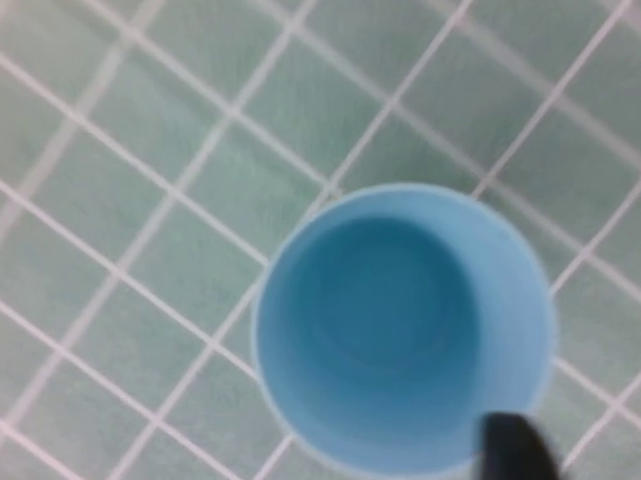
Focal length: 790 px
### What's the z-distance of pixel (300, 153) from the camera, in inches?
I'd say 12.4 in.

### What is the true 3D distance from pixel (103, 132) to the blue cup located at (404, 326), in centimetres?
I'd say 14.3 cm.

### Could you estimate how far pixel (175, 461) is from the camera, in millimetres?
328 mm, roughly.

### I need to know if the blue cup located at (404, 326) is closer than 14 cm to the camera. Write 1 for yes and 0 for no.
0

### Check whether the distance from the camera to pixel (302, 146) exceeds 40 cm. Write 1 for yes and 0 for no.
0

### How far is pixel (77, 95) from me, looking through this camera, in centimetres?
Maybe 31.3 cm.

